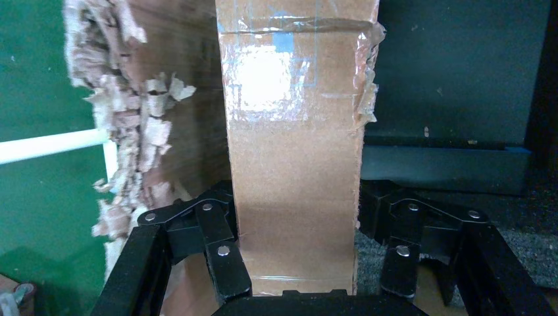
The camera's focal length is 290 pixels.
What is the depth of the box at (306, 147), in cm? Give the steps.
Real size ≈ 5.4 cm
Endpoints: (229, 147), (361, 147)
Size in the image = 361 - 229 = 132 px
Depth = focal length · real size / size in the image = 290 · 5.4 / 132 = 11.9 cm
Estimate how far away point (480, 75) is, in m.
0.263
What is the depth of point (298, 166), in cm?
11.8
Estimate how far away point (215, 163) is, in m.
0.179
